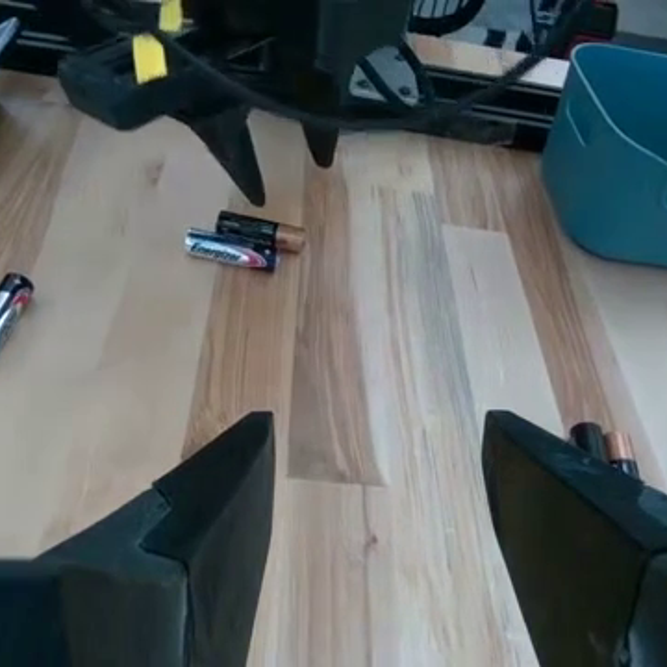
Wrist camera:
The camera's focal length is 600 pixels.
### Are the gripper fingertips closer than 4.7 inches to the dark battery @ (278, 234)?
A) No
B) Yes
A

